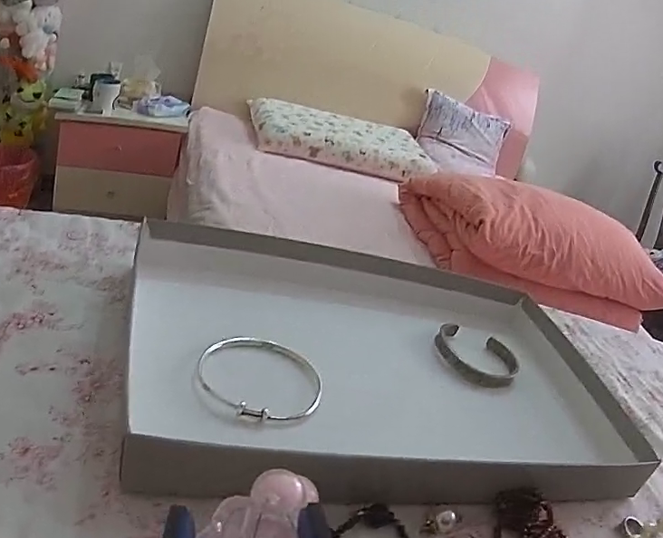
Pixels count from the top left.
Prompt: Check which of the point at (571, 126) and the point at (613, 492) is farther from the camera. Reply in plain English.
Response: Looks like the point at (571, 126).

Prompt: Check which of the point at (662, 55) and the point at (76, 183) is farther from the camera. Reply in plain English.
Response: Looks like the point at (662, 55).

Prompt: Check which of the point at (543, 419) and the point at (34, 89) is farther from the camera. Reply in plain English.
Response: Looks like the point at (34, 89).

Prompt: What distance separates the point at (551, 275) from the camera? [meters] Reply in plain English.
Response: The point at (551, 275) sits about 1.31 metres away.

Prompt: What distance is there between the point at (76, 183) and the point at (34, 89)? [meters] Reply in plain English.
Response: That's roughly 0.41 metres.

